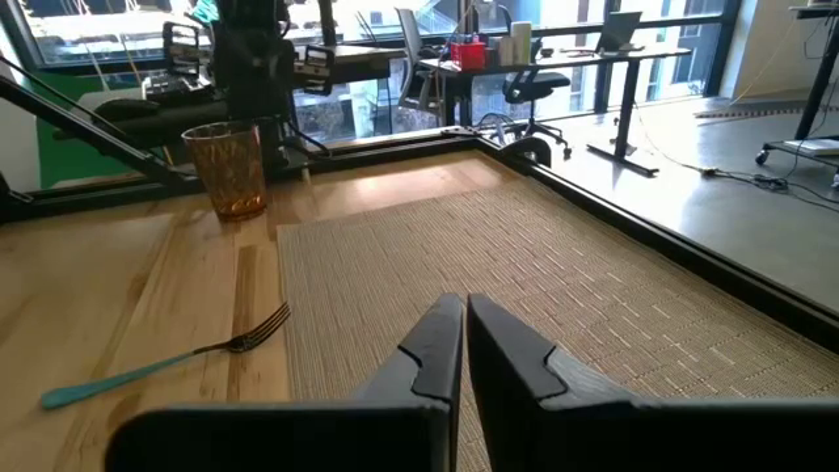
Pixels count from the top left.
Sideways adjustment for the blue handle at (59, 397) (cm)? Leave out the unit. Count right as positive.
-26.5
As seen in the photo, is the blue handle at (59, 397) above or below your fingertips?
below
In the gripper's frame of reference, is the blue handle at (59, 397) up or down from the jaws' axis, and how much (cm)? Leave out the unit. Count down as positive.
+15.1
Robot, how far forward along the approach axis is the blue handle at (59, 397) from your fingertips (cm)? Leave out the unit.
14.0
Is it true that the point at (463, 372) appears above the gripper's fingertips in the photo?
no
